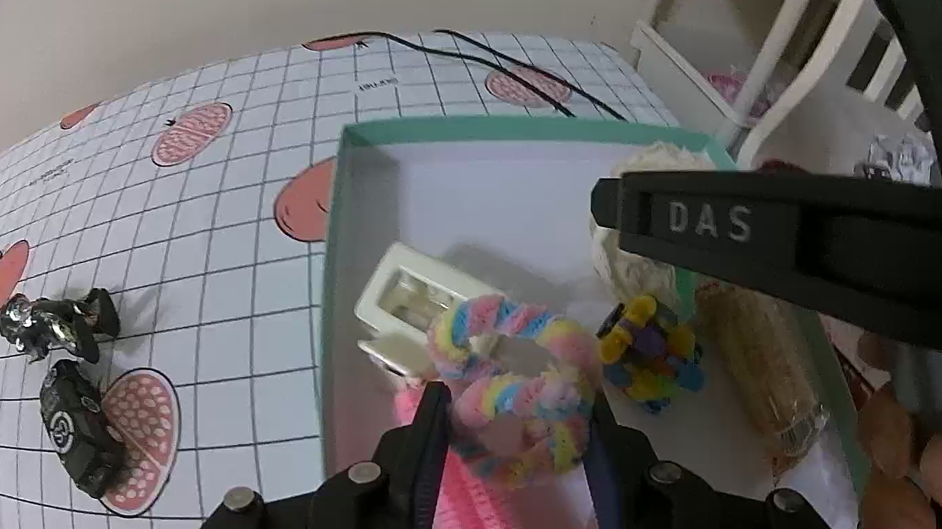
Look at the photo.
the pastel rainbow fuzzy pipe-cleaner twist at (554, 402) est. width (cm):
3.8
farther from lens, the colourful block toy at (650, 355) or the pink comb at (475, 523):
colourful block toy
the pastel rainbow fuzzy pipe-cleaner twist at (554, 402) range from camera (cm):
9.6
